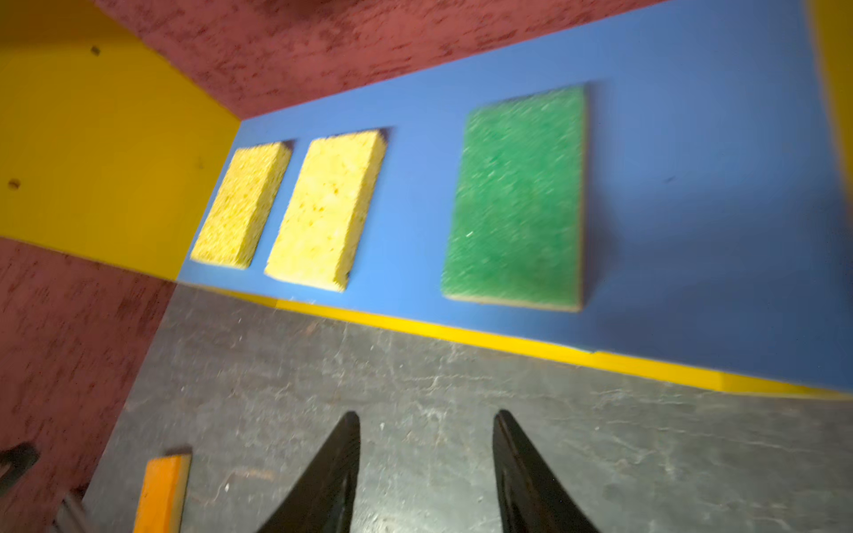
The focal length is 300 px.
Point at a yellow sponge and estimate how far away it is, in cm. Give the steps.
Position in the image: (312, 256)
Edge pixels: (303, 284), (347, 135)
Apparent size = sqrt((347 - 303)**2 + (284 - 135)**2) = 155 px
Actual size ~ 12.0 cm
Distance from the camera = focal length * actual size / apparent size = 300 * 12.0 / 155 = 23.2 cm
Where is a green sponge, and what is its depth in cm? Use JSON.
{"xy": [513, 261], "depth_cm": 15.2}
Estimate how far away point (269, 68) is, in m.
0.526
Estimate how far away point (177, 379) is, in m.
0.502
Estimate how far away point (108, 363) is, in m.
0.572
